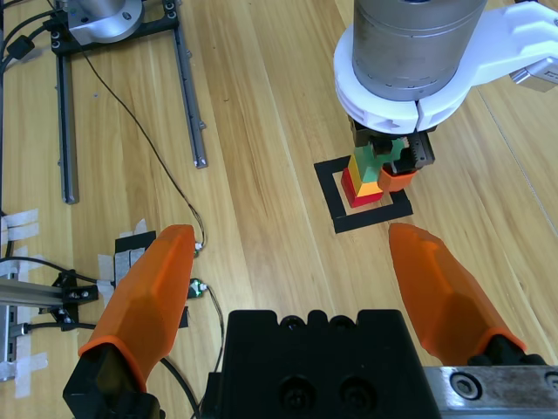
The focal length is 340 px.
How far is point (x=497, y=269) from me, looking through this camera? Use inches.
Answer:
about 15.9 inches
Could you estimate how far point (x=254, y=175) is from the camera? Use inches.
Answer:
about 18.4 inches
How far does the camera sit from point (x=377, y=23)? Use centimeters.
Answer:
about 16.7 centimeters
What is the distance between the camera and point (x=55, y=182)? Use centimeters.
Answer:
about 48.8 centimeters
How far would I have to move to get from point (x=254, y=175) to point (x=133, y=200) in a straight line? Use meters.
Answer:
about 0.170 meters
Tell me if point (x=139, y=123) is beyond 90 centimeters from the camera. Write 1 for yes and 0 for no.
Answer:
0
